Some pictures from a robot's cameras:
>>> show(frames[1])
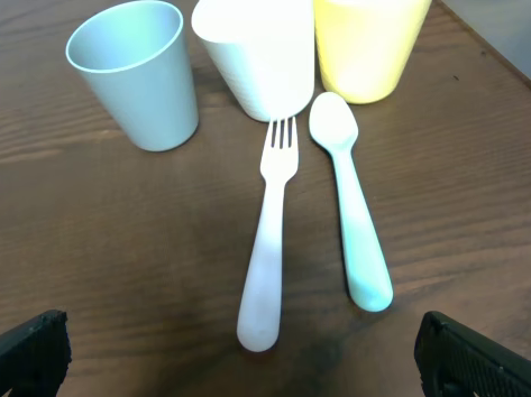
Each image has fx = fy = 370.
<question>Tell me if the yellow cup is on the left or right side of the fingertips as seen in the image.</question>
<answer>Right.</answer>
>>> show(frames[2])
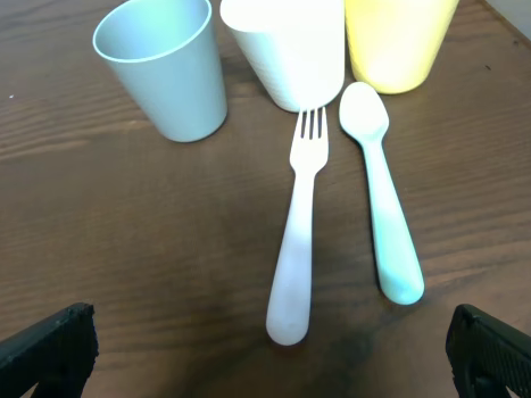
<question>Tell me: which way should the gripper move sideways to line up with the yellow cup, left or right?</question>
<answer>Right.</answer>
